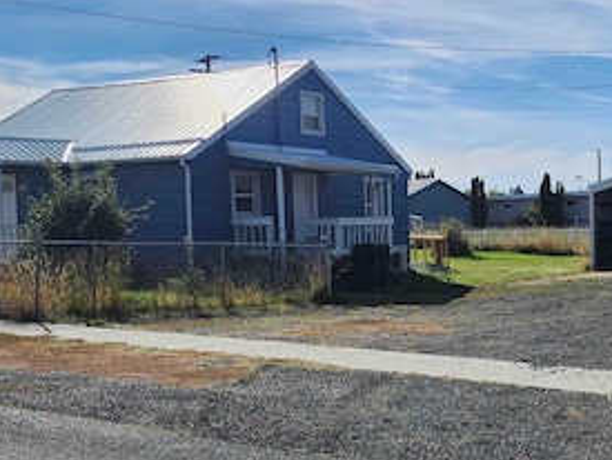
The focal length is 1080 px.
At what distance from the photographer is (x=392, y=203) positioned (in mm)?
33099

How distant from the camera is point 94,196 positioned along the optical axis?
22187 millimetres

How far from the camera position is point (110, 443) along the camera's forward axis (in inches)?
328

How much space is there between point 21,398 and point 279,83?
19.8 m

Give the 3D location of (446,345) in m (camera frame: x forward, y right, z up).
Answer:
(13.70, 1.80, -1.49)

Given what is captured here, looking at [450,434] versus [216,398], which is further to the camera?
[216,398]

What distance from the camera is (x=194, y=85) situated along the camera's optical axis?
31.8m

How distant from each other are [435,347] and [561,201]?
62911 mm

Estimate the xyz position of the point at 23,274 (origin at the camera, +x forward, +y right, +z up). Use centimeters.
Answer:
(1822, -451, -74)

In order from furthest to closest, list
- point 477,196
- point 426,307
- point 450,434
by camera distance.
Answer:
point 477,196
point 426,307
point 450,434

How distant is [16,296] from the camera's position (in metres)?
18.0

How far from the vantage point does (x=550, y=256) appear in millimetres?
43905

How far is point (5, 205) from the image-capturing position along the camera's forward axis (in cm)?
2950

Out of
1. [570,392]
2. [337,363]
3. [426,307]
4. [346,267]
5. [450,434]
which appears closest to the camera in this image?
[450,434]

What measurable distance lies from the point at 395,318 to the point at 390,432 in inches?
368

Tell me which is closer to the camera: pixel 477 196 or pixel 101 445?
pixel 101 445

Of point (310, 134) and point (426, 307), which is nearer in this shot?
point (426, 307)

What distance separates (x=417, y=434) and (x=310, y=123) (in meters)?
22.8

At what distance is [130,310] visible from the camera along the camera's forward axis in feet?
60.9

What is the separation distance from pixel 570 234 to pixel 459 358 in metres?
38.4

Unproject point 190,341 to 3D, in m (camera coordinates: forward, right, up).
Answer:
(14.68, -1.52, -1.49)

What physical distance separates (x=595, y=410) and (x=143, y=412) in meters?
3.91

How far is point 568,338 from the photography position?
13998mm
